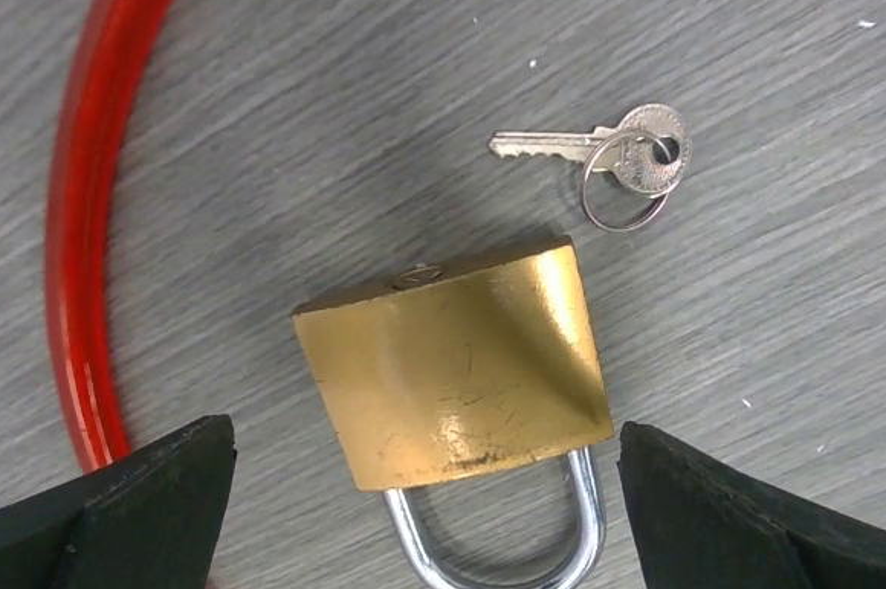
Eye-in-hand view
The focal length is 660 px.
* **gripper tip distance to the small key:** 3.1 inches
* **the padlock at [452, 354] offset left or right of the jaws:** Right by 0.3 inches
* **approach-axis distance from the jaw tips to the padlock:** 0.5 inches
